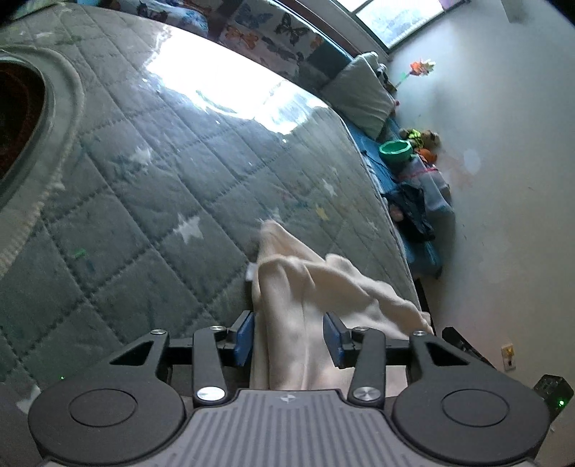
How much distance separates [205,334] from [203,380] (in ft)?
0.10

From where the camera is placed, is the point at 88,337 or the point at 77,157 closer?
the point at 88,337

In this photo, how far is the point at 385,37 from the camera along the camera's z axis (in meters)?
2.08

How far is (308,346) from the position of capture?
0.17 meters

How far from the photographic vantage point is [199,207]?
196 mm

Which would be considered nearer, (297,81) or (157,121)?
(157,121)

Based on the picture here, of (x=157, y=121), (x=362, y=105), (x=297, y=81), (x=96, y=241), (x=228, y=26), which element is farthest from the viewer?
(x=362, y=105)

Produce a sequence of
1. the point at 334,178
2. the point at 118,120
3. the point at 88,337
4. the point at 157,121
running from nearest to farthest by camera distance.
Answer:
the point at 88,337 < the point at 118,120 < the point at 157,121 < the point at 334,178

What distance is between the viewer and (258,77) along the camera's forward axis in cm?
39.5

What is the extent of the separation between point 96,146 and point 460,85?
2638 mm

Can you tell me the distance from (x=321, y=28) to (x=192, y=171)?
2.42m

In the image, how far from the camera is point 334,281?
21.7 cm

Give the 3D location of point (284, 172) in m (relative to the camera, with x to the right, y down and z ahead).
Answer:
(-0.005, -0.092, 0.304)

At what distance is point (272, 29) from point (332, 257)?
1692 millimetres

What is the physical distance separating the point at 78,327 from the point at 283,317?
0.412 feet

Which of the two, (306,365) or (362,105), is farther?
(362,105)

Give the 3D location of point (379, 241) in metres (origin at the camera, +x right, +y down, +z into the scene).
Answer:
(0.137, -0.014, 0.388)

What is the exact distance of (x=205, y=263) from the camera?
178 millimetres

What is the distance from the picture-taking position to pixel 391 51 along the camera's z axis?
2.22 meters

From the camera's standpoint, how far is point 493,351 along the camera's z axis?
52.30 inches

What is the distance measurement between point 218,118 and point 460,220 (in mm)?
1946

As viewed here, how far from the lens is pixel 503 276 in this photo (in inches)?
54.03

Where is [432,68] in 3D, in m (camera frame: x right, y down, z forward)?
(1.253, -1.606, 1.677)
